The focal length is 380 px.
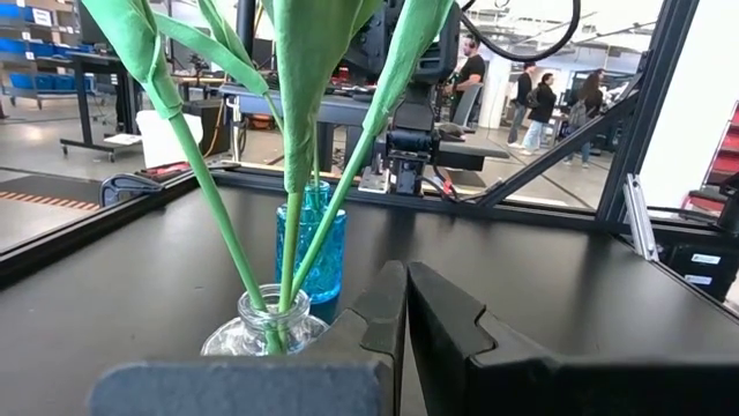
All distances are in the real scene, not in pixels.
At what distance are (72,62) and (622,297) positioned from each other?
4.461m

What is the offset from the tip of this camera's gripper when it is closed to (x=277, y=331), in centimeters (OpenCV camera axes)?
(-5.0, 3.1, 4.7)

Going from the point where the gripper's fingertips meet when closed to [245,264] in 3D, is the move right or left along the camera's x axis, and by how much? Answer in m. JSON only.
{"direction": "left", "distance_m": 0.059}

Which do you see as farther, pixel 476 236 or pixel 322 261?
pixel 476 236

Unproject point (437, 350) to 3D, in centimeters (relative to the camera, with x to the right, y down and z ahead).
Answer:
(1.3, 2.8, 7.4)

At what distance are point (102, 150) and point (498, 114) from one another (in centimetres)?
416.6

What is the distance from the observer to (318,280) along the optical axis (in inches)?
13.41

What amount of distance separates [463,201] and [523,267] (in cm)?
20.3

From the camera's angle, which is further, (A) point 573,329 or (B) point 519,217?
(B) point 519,217

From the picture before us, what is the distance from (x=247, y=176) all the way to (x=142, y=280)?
0.356 metres

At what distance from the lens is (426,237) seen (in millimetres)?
537

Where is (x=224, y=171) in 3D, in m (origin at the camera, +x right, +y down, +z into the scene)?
(-0.274, -0.073, 0.691)

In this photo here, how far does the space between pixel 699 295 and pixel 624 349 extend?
0.217 m

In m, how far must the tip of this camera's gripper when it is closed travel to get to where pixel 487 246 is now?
0.448

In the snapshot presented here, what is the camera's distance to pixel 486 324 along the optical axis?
68 mm

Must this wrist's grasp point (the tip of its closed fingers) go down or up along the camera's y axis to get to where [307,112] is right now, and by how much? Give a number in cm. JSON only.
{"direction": "up", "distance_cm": 4.2}

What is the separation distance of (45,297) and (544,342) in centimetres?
43.1

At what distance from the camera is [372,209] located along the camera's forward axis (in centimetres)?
62.6

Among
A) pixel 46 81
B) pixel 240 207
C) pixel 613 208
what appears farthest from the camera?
pixel 46 81

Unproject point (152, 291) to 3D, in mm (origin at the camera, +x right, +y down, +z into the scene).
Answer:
(-199, 73, 336)

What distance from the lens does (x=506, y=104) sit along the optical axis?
4146mm

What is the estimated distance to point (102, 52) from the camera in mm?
3516

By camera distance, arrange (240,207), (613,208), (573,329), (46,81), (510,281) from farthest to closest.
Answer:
1. (46,81)
2. (613,208)
3. (240,207)
4. (510,281)
5. (573,329)

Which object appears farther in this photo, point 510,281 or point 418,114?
point 418,114

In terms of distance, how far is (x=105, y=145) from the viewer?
353.8 cm

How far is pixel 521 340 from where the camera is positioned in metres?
0.062

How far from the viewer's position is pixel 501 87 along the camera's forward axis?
4.093 m
